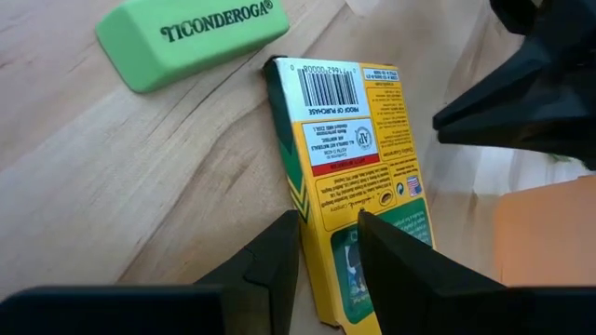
Which image direction, right or left, takes a centred tool away from the green eraser?
right

Which half, bottom or top, does the green eraser occupy after the frame is given a three-quarter turn clockwise?
bottom

